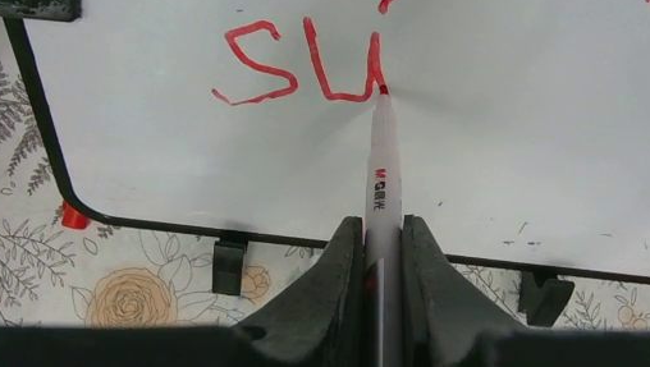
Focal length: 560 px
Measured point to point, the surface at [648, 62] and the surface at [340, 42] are 4 inches apart.
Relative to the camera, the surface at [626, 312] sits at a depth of 11 inches.
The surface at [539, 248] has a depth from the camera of 10 inches.
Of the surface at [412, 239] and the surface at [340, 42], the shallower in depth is the surface at [412, 239].
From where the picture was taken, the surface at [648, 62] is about 7 inches away.
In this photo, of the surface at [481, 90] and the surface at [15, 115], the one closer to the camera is the surface at [481, 90].
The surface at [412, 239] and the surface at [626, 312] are 9 inches apart.
